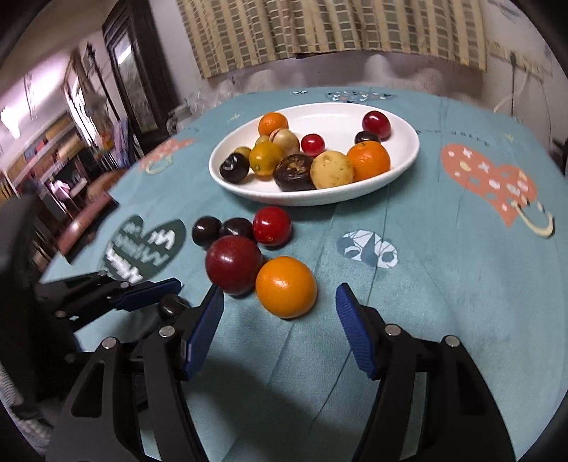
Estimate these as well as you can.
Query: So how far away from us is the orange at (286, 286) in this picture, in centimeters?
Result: I'd estimate 12.1 centimeters.
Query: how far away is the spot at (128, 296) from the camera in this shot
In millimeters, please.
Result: It's 127 millimeters away.
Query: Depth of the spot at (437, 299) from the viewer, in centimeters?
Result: I'd say 11.3 centimeters.
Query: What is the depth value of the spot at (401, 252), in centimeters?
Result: About 14.4 centimeters.
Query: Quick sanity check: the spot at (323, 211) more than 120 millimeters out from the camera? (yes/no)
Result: yes
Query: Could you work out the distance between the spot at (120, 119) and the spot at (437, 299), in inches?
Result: ~93.6 inches
